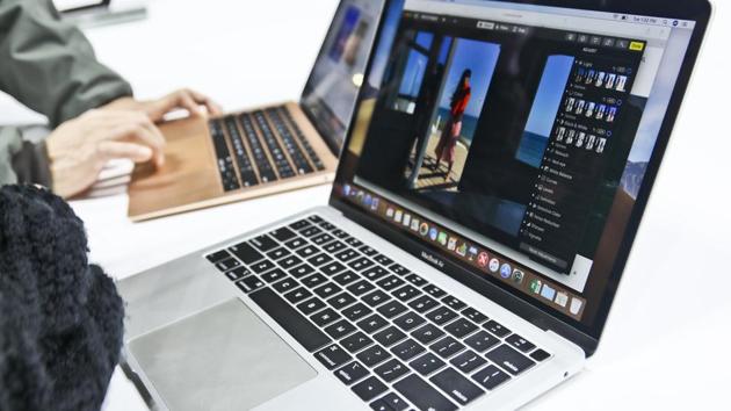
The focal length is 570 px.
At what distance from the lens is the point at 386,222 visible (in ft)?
1.82

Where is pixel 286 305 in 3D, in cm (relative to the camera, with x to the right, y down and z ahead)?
(-6, 8, 46)

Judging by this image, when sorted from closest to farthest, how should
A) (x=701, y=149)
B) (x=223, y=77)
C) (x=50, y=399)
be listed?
(x=50, y=399) → (x=701, y=149) → (x=223, y=77)

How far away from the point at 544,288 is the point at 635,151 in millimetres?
117

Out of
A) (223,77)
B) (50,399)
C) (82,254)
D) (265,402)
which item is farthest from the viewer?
(223,77)

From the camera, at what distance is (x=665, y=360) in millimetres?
414

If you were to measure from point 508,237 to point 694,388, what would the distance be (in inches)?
6.3

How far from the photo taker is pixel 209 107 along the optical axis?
961 mm

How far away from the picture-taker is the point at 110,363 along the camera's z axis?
0.28 m

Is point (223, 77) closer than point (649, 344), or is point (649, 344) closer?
point (649, 344)

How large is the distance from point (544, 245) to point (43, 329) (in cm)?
33

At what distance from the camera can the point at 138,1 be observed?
1383 millimetres

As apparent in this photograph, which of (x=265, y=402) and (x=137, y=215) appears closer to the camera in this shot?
(x=265, y=402)

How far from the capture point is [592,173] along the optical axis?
402 mm

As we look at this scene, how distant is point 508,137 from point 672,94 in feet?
0.41

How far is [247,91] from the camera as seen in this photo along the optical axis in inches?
42.4

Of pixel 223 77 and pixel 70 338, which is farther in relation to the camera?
pixel 223 77

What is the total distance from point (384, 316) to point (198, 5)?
111 cm

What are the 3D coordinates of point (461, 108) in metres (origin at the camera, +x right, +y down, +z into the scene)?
(0.08, -0.09, 0.50)

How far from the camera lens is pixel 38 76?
918 millimetres

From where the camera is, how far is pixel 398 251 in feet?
1.73

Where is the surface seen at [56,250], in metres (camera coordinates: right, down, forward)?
(-0.14, 0.02, 0.26)

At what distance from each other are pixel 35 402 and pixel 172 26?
127 centimetres
